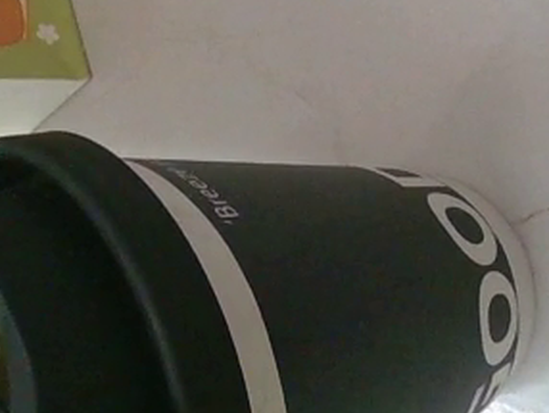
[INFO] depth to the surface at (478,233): 15.8 cm
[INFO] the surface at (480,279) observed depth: 14.9 cm
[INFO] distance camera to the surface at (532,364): 17.5 cm
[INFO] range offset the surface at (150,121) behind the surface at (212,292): 18.0 cm
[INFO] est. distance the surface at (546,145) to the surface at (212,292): 10.1 cm
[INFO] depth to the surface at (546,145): 16.6 cm
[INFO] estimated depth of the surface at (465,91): 18.0 cm
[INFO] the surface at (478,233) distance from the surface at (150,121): 15.2 cm
